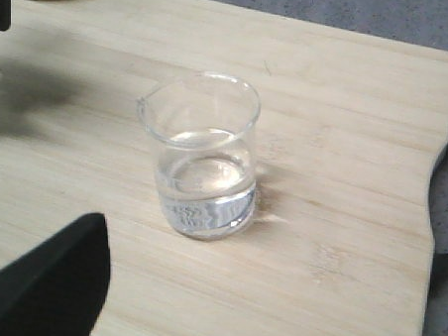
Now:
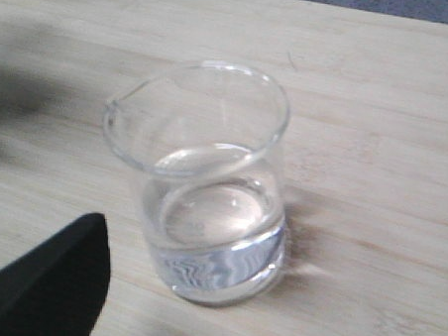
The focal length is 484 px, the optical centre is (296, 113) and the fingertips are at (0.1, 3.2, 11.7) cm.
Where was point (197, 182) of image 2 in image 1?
[196, 154]
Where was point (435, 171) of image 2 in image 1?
[369, 154]
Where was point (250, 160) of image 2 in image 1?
[232, 139]
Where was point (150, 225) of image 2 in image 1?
[164, 180]
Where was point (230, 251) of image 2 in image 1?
[218, 202]
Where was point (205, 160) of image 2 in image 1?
[202, 139]
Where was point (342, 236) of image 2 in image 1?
[296, 196]
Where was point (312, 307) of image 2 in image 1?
[272, 241]
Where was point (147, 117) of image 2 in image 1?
[164, 109]
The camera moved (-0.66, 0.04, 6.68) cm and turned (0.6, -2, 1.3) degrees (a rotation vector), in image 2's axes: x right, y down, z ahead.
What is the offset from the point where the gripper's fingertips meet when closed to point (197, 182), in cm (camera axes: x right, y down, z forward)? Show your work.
In image 1: (196, 154)
Lens distortion: small
With the camera's turn undone = (196, 154) rotated by (-0.6, 2, -1.3) degrees = (214, 161)
Parallax in y = 161 - 182 = -21 px
Pixels from centre = 161 - 113 = 48 px
Depth = (focal length * move down - pixels from centre * move ahead) / parallax = (484 * 0.04 - 48 * 6.68) / (-21) = (19.36 - 320.64) / (-21) = -301.28 / (-21) = 14.3 cm
Right of the camera = (x - centre x) * depth / focal length = (197 - 296) * 14.3 / 484 = -2.9 cm
Down from the camera = (y - centre y) * depth / focal length = (182 - 113) * 14.3 / 484 = 2.0 cm
From the fingertips = (right, down, depth) - fingertips = (-2.9, 2.0, 14.3) - (0.1, 3.2, 11.7) = (-3.0, -1.2, 2.6) cm
Is that point where the fingertips would close? no
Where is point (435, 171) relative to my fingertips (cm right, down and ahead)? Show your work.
In image 1: (369, 154)
Lens distortion: small
With the camera's turn undone = (369, 154) rotated by (-0.6, 2, -1.3) degrees = (387, 157)
Parallax in x = 387 - 435 = -48 px
Pixels from centre = 387 - 296 = 91 px
Depth = (focal length * move right - pixels from centre * move ahead) / parallax = (484 * (-0.66) - 91 * 6.68) / (-48) = (-319.44 - 607.88) / (-48) = -927.32 / (-48) = 19.3 cm
Right of the camera = (x - centre x) * depth / focal length = (435 - 296) * 19.3 / 484 = 5.5 cm
Down from the camera = (y - centre y) * depth / focal length = (171 - 113) * 19.3 / 484 = 2.3 cm
From the fingertips = (right, down, depth) - fingertips = (5.5, 2.3, 19.3) - (0.1, 3.2, 11.7) = (5.4, -0.9, 7.6) cm
Is that point where the fingertips would close? no
